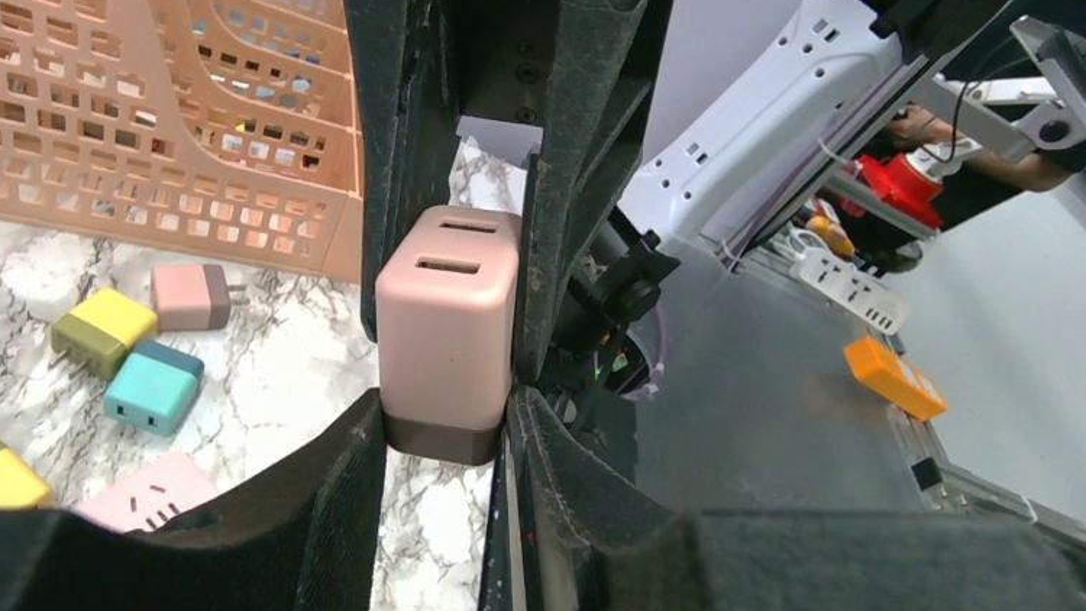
- the pink power strip observed depth (centimetres): 33.3
- the plug at column 154, row 387 depth (from camera) (centimetres): 36.6
- the plug at column 154, row 387 - width (centimetres): 4.3
